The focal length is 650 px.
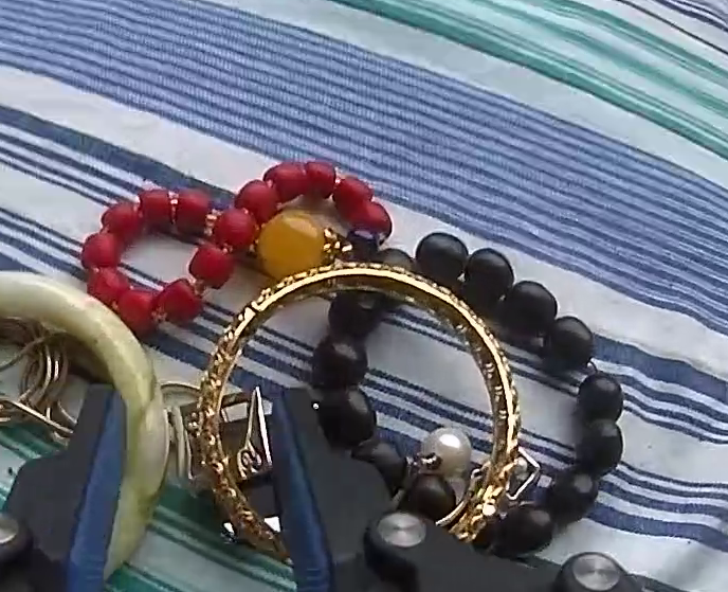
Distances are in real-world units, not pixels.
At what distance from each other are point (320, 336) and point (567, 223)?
3.08 inches

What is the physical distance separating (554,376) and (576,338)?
1.1 cm

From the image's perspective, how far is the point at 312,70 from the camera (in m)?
0.189

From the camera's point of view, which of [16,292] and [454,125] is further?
[454,125]

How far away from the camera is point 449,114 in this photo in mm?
189

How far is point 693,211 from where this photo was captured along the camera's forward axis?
0.188 meters

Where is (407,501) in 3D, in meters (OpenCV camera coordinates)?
(0.010, 0.042, 0.132)

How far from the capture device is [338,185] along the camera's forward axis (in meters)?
0.161

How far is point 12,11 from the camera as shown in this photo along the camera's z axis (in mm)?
183

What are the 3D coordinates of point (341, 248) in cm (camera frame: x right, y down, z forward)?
(-0.5, -1.1, 15.4)

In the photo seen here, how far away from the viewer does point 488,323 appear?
0.160 metres

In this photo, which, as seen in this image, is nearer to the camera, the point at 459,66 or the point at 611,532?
the point at 611,532

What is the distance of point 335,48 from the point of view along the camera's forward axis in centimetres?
19.4

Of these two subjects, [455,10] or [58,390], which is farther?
[455,10]

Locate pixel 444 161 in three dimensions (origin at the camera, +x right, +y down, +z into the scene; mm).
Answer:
(23, -37, 180)

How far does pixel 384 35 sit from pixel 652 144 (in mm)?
95

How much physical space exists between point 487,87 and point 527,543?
133 millimetres

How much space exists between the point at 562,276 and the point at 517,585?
0.103 meters

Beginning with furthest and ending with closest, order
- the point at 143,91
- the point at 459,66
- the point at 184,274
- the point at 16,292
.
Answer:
the point at 459,66 → the point at 143,91 → the point at 184,274 → the point at 16,292

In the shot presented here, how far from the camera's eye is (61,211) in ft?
0.507

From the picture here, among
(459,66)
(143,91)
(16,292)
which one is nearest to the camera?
(16,292)

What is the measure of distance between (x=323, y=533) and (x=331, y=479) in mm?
12

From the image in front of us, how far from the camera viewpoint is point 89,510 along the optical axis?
8.4 centimetres
